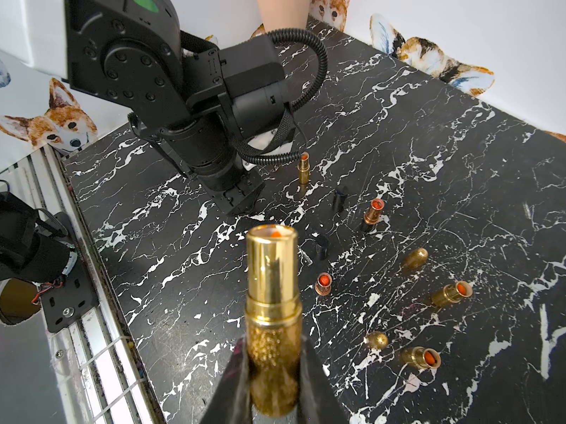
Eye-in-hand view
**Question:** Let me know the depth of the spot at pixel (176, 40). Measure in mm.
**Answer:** Somewhere near 152 millimetres.

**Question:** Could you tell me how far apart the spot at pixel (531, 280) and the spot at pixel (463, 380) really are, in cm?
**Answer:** About 15.6 centimetres, straight-line.

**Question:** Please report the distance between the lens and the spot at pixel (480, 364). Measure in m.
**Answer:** 0.279 metres, roughly.

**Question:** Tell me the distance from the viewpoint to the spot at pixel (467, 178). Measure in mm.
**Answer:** 390 millimetres from the camera.

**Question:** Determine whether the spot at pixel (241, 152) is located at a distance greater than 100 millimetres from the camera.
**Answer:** yes

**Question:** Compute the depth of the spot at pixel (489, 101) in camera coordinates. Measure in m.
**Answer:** Depth: 0.475 metres.

